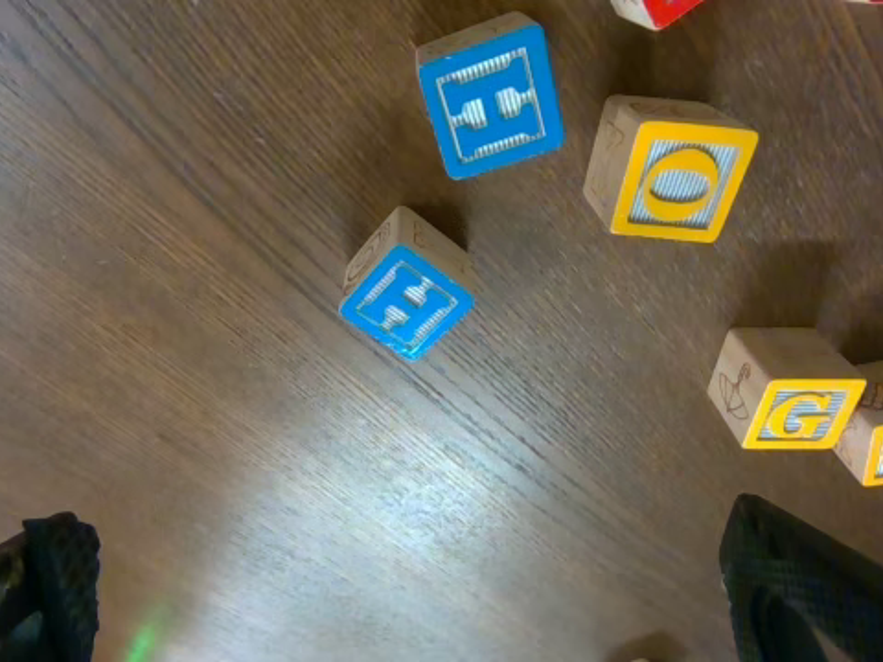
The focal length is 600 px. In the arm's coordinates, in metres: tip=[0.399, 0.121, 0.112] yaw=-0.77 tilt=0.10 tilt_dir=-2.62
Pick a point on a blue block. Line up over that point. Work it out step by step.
Blue block: pixel (409, 302)
Where the gripper would land: (398, 284)
Gap right in the image ~ 0.003 m
Gap up in the image ~ -0.006 m
Image right, in the arm's axes = (cos(yaw), sin(yaw)) = (cos(-0.77), sin(-0.77)) = (0.718, -0.696)
Image up, in the arm's axes = (-sin(yaw), cos(yaw)) = (0.696, 0.718)
Move = gap right * image right + gap up * image up = 0.003 * (0.718, -0.696) + (-0.006) * (0.696, 0.718) = (-0.002, -0.006) m
New position = tip + move = (0.399, 0.121) + (-0.002, -0.006) = (0.397, 0.115) m
Length of the move = sqrt((-0.002)**2 + (-0.006)**2) = 0.006 m
Lined up already (within 0.02 m)? 0.006 < 0.02, so yes
